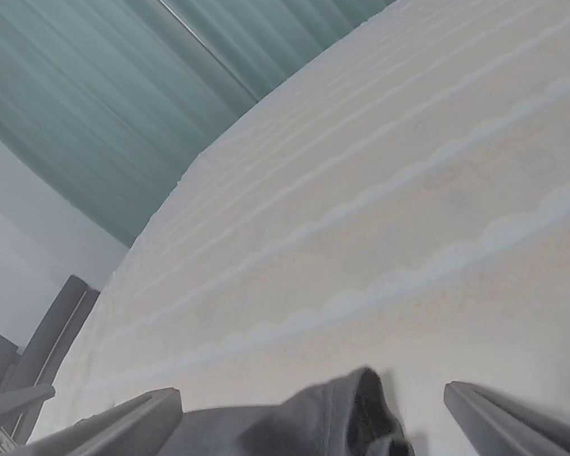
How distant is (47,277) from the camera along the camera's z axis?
1941mm

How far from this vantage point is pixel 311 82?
0.651 m

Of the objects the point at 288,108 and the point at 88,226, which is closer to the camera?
the point at 288,108

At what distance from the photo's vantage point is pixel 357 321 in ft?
0.419

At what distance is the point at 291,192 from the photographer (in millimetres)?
278

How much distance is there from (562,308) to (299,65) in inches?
59.97

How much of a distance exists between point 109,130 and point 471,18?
1.924m

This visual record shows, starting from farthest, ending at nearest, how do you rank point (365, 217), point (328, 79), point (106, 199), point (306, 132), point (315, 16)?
point (106, 199)
point (315, 16)
point (328, 79)
point (306, 132)
point (365, 217)

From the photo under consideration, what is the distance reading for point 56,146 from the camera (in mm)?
1717

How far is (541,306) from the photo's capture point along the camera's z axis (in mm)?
74

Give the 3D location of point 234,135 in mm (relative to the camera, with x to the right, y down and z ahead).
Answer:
(-160, -292, 903)

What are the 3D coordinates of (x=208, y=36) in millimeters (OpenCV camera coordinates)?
(-384, -941, 1285)

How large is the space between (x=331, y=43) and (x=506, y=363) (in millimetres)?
1510

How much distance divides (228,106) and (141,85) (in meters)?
0.517

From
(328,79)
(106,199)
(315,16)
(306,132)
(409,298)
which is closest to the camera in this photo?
(409,298)

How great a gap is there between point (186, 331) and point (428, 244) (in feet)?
0.683

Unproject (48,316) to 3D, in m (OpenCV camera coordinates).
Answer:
(-1.606, 0.567, 1.604)

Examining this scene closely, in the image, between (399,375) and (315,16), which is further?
(315,16)

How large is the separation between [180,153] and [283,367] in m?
1.791

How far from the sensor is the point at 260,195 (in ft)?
1.096

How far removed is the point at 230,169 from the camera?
1.834 feet

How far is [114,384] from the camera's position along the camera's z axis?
28.0cm

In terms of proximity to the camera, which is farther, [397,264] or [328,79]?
[328,79]
